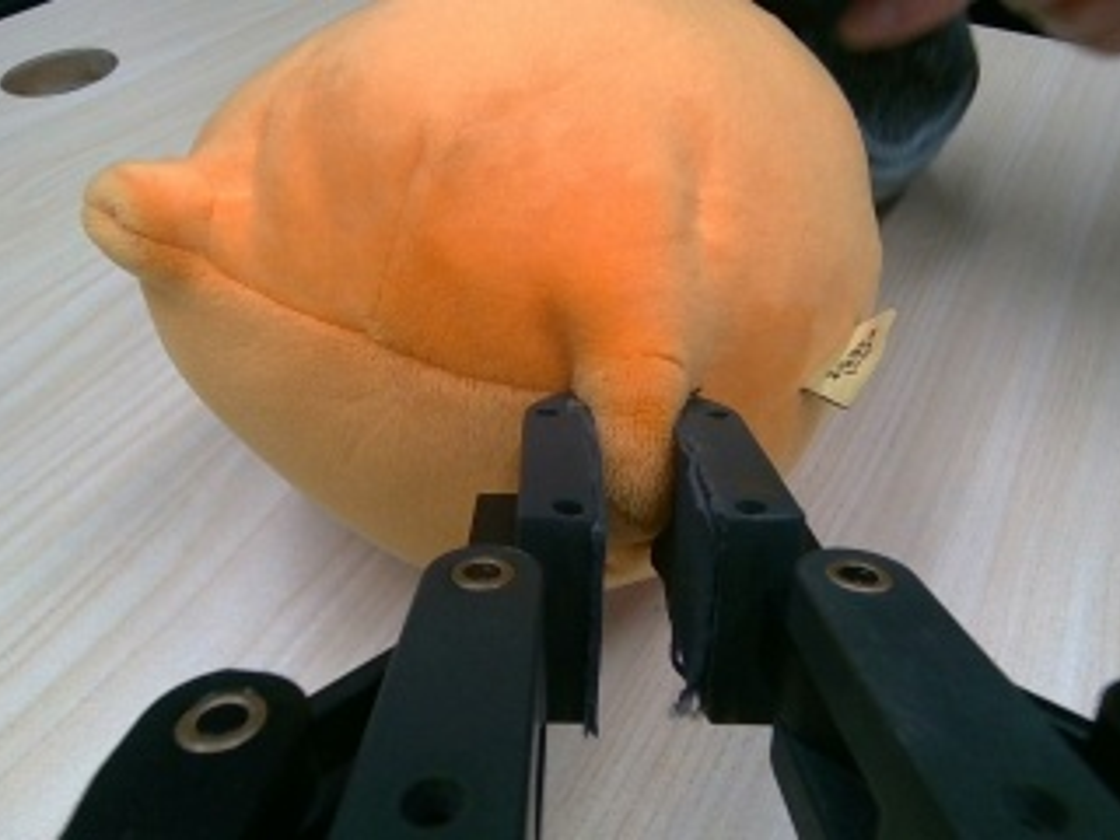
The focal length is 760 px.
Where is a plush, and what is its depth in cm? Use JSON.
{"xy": [516, 229], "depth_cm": 9.9}
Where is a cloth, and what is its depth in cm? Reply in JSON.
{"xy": [915, 85], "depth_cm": 22.0}
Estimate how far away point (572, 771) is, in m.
0.139
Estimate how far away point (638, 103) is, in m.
0.113
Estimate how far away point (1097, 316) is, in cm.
21.8
